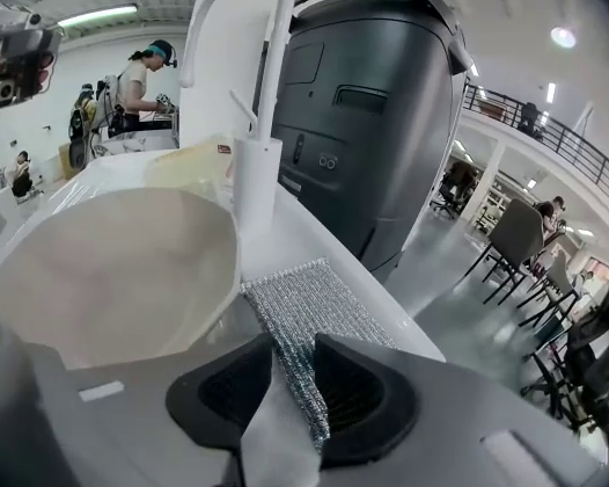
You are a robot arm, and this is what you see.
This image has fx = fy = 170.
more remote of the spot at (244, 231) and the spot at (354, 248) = spot at (354, 248)
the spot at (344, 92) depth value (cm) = 33
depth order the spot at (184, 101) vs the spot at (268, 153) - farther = spot at (184, 101)
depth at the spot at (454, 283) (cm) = 122
